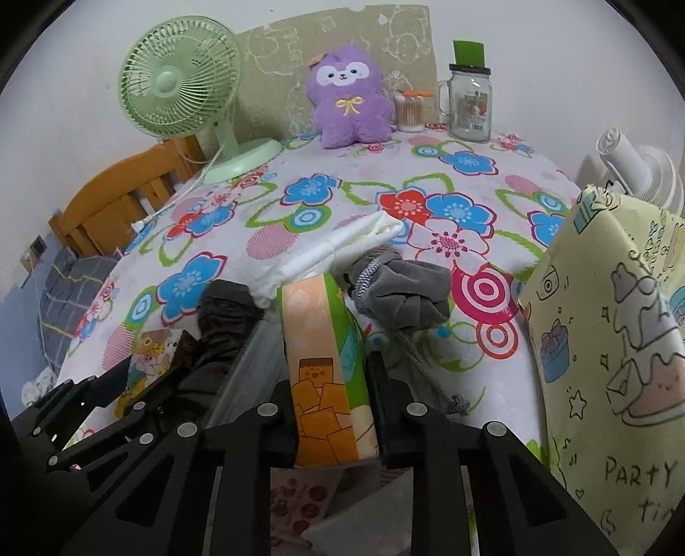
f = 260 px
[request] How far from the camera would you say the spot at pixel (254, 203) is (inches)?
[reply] 12.1 in
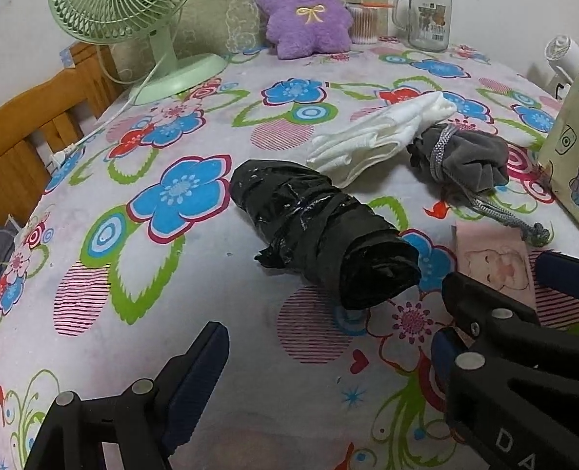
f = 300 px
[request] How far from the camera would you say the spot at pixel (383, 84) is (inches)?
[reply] 11.7 in
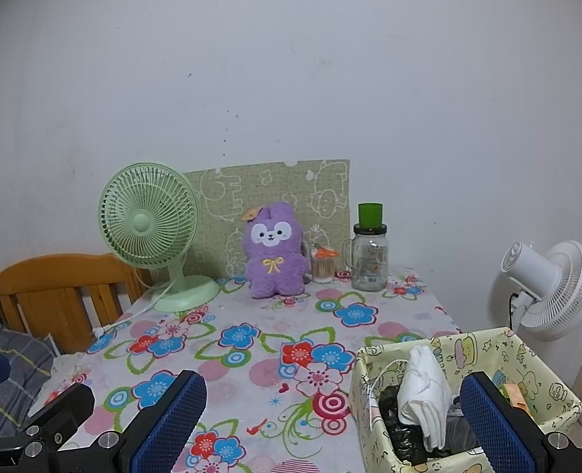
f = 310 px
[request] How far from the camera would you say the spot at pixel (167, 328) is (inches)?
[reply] 22.0 in
